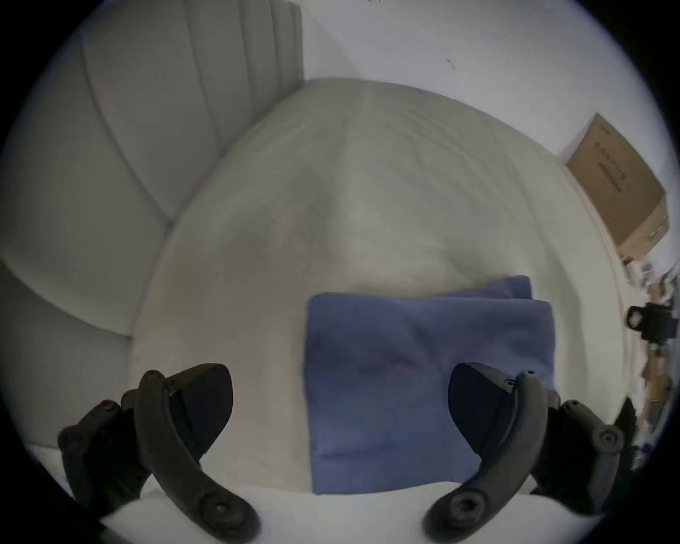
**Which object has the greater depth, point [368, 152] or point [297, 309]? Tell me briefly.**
Seen from the camera, of point [368, 152] and point [297, 309] the further one is point [368, 152].

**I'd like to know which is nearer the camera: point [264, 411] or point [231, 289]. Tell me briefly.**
The nearer to the camera, of point [264, 411] and point [231, 289], is point [264, 411].

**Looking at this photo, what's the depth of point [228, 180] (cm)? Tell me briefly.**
Point [228, 180] is at a depth of 24.3 centimetres.

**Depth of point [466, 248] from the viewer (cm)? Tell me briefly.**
The estimated depth of point [466, 248] from the camera is 19.2 centimetres.

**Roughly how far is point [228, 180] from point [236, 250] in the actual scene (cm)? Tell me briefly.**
Between point [228, 180] and point [236, 250], the distance is 13.4 centimetres.

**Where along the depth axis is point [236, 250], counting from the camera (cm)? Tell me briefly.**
Point [236, 250] sits 19.3 centimetres from the camera.

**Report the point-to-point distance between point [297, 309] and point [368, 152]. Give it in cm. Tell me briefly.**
Measured point to point, point [297, 309] and point [368, 152] are 24.4 centimetres apart.

